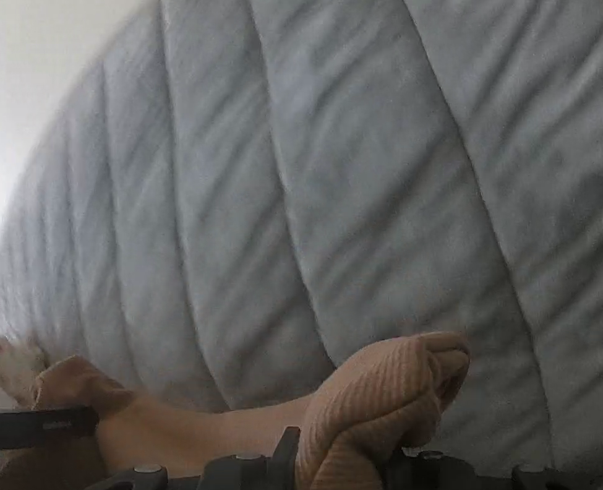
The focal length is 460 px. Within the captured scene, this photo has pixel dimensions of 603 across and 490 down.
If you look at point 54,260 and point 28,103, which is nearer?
point 54,260

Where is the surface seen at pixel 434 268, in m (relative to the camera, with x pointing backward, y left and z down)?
(-0.255, -0.076, 0.012)

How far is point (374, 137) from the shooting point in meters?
0.28

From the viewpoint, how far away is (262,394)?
35.2 cm

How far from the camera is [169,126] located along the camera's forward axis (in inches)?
18.22

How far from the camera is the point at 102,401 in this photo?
0.996 ft

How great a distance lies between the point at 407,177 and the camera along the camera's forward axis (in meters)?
0.27

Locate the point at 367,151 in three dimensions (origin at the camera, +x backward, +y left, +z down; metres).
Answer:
(-0.287, -0.041, -0.060)

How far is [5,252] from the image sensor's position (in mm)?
961

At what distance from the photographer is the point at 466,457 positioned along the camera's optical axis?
232mm

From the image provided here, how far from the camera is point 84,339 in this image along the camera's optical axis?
0.59 metres

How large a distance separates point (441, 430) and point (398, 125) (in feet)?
0.61

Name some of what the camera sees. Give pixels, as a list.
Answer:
- cloth [195,429]

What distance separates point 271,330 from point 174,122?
253mm

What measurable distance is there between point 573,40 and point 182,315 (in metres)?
0.38

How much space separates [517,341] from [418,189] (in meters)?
0.10

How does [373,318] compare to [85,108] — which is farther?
[85,108]
